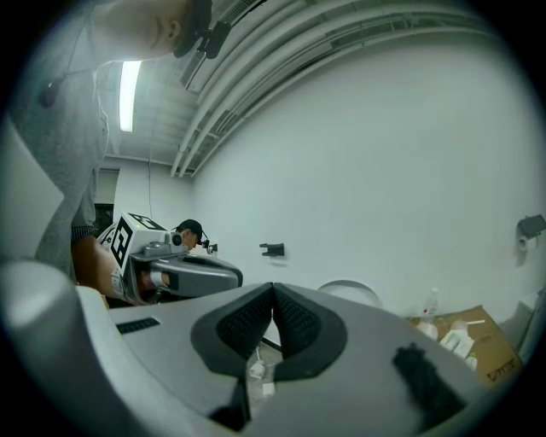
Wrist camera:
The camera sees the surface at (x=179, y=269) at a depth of 0.11m.
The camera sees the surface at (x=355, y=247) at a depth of 0.63m.
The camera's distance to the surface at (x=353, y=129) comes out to 0.62m.
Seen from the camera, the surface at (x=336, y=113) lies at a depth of 0.68m.
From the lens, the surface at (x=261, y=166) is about 1.11m away.
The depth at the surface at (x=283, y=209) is 0.95m.
